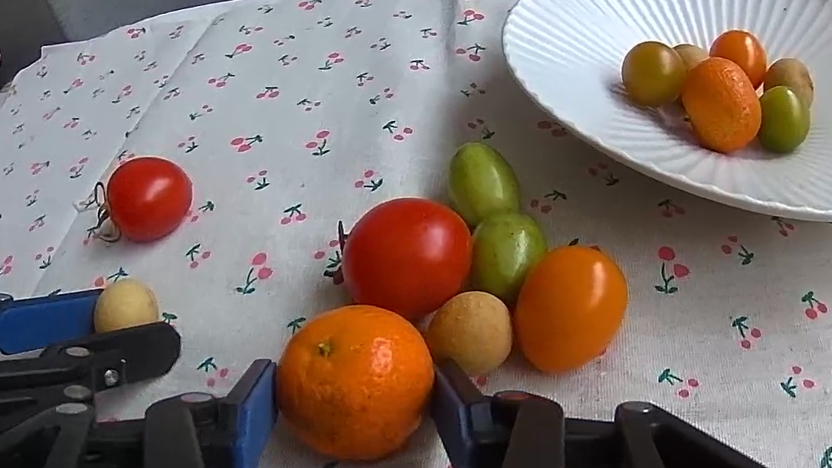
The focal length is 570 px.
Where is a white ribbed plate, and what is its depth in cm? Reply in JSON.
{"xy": [823, 178], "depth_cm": 15.5}
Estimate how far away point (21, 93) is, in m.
0.412
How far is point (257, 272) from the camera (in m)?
0.216
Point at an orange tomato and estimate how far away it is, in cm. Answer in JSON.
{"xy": [576, 295], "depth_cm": 15.0}
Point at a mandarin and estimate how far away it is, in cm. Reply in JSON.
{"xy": [355, 374], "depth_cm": 12.2}
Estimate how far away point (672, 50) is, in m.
0.202
